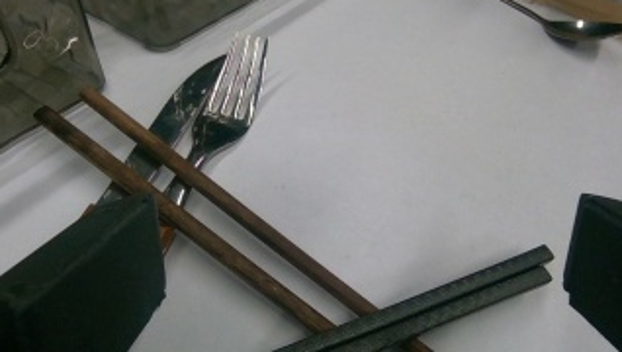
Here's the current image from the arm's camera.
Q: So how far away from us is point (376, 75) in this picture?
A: Looks like 23.3 centimetres.
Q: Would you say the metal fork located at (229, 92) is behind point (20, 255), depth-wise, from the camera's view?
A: yes
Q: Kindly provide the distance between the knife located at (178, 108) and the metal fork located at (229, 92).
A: Close to 2.6 centimetres.
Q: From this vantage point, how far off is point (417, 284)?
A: Point (417, 284) sits about 15.5 centimetres away.
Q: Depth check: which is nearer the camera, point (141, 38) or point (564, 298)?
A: That's point (564, 298).
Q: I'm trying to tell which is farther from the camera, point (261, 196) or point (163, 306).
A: Point (261, 196) is the more distant one.
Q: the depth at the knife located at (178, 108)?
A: Roughly 19.4 centimetres from the viewpoint.
